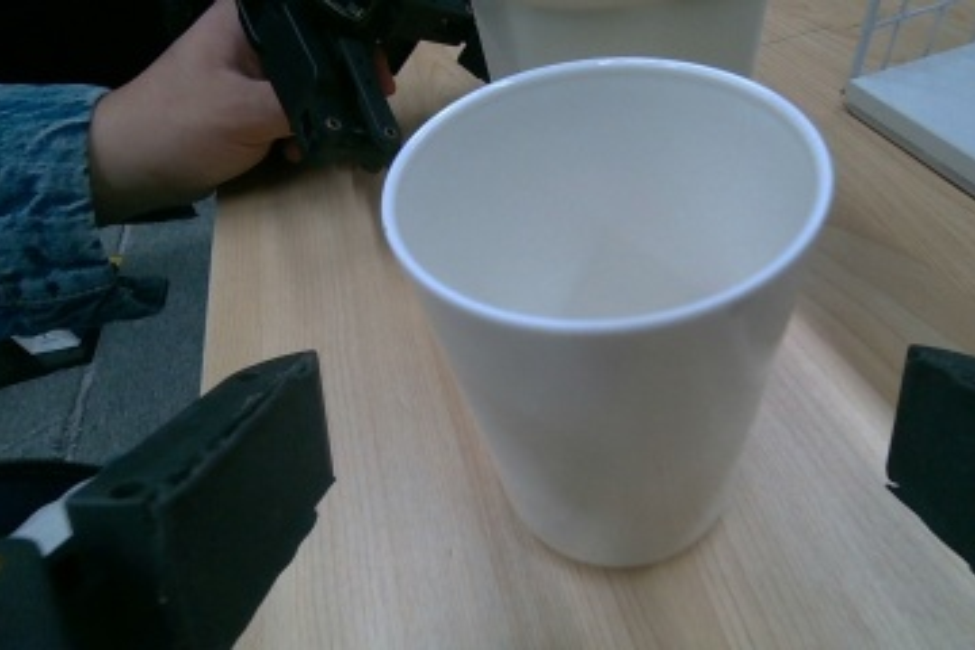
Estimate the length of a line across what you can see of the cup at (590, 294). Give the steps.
Physical span ≈ 7.4 cm
Opposite edges: (383, 221), (769, 357)
Apparent span = sqrt((769 - 383)^2 + (357 - 221)^2) = 409 px
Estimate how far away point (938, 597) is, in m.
0.140
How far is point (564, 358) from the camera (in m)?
0.092
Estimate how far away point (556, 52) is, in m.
0.165
